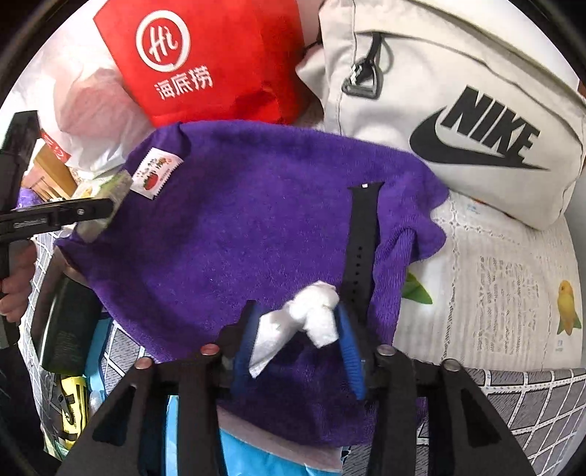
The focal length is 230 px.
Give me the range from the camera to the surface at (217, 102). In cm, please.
about 21.5 centimeters
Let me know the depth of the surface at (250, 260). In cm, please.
about 16.7 centimeters
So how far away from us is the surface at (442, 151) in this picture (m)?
about 0.143 meters
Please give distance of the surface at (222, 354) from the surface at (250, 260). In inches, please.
about 3.9 inches
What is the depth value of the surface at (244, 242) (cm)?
about 17.7 centimeters
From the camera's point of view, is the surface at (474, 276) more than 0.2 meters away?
no
